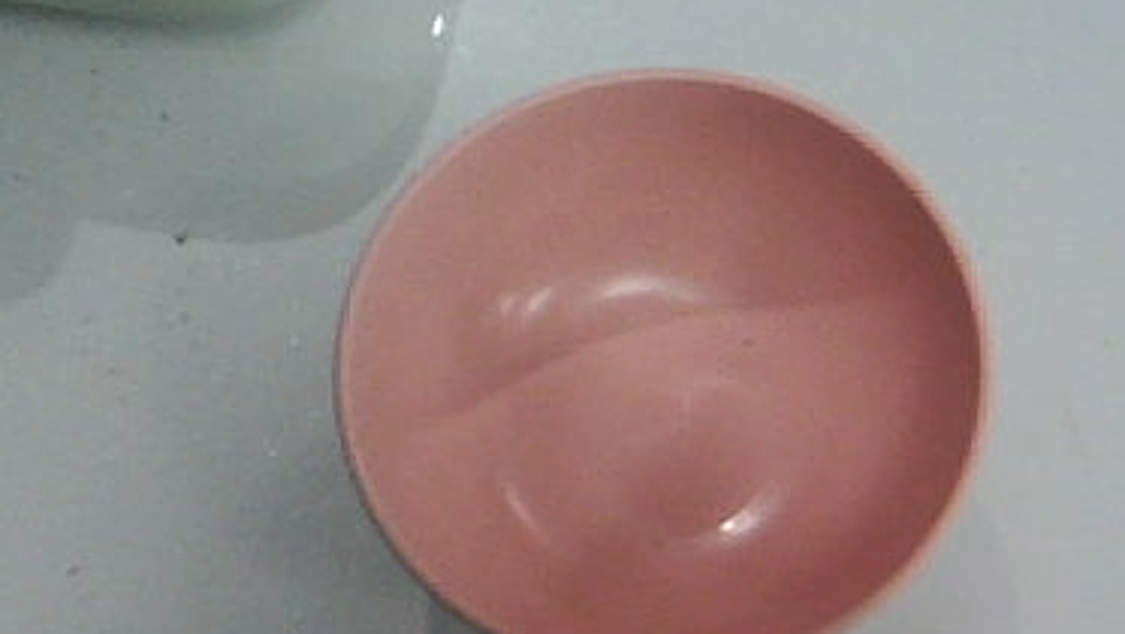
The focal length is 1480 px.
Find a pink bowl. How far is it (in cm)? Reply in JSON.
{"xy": [665, 363], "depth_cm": 36.1}
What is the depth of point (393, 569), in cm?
35.3
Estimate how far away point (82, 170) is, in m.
0.38
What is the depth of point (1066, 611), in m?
0.35
